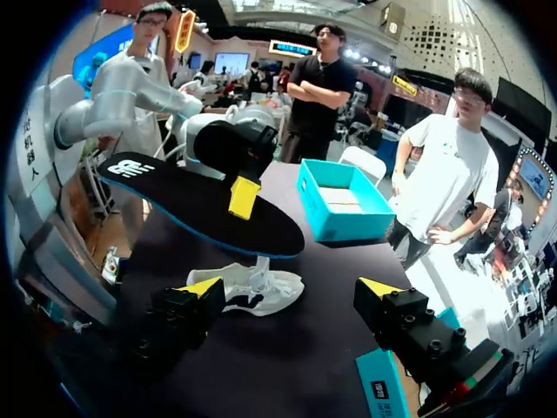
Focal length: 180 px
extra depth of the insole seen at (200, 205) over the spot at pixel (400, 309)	3.4 inches
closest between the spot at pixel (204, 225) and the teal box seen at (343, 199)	The spot at pixel (204, 225)
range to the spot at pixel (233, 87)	136.5 inches
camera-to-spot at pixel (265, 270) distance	13.2 inches
